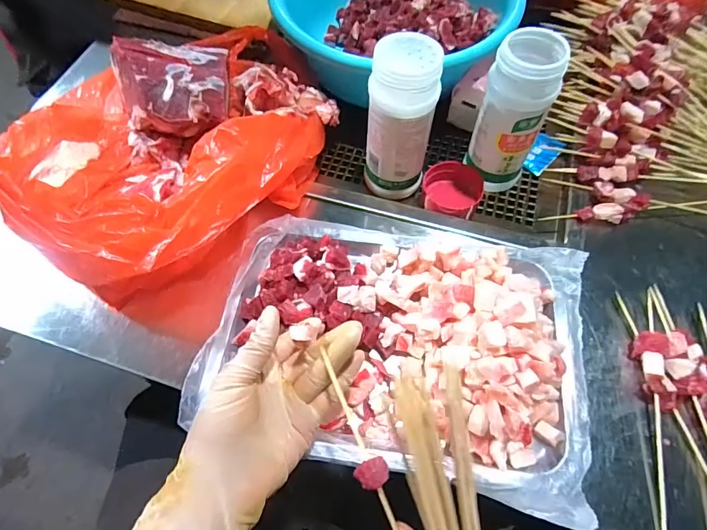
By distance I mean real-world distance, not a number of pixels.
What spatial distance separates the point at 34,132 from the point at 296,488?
0.48 m

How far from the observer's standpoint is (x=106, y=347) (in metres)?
0.37

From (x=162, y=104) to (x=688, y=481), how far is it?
567mm

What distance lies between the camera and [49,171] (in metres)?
0.45

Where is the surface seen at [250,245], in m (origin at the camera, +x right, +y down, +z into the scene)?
(-0.105, -0.020, 0.421)

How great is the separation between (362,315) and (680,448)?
0.28 metres

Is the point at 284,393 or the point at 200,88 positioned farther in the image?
the point at 200,88

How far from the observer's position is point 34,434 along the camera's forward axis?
0.84 metres

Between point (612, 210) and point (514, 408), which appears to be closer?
point (514, 408)

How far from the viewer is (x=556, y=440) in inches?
12.66

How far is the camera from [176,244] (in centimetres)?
35.2

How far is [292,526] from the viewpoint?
1.576 feet

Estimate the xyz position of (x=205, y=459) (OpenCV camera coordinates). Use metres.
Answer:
(-0.085, 0.112, 0.237)

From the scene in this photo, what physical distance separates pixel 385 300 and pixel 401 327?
0.03 m

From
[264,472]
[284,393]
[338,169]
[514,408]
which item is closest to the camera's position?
[264,472]

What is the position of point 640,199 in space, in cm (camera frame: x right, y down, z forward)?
(29.1, -6.7, 42.0)

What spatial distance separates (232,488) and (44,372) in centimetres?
86.4

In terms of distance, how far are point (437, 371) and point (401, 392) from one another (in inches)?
1.42

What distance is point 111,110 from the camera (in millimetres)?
506

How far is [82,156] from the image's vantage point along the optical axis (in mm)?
477

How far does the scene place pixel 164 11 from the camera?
0.58 m

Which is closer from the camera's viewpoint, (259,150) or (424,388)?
(424,388)

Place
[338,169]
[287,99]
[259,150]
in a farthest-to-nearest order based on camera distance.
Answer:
[338,169] → [287,99] → [259,150]
